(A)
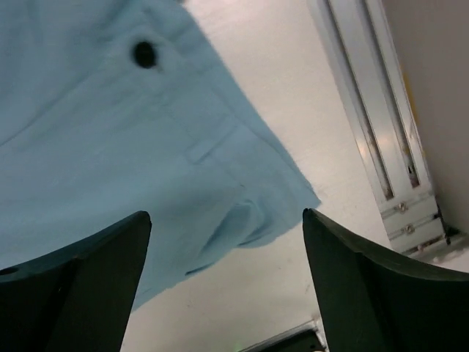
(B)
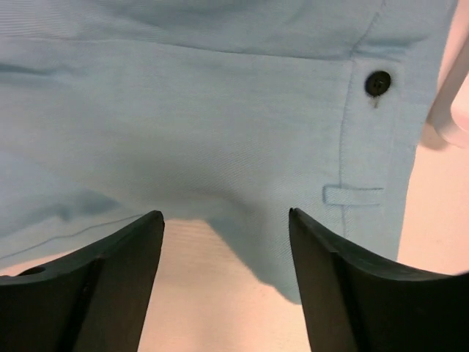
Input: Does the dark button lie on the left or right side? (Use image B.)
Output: right
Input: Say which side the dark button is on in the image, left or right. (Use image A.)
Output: left
